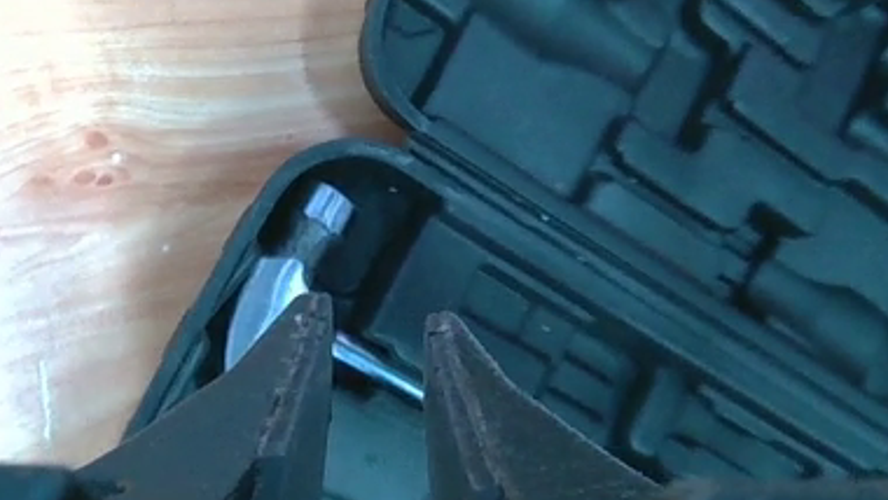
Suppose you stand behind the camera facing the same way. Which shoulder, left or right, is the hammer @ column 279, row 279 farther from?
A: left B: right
B
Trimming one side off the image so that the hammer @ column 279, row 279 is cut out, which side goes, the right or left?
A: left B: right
A
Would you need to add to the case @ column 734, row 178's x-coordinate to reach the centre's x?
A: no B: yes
A
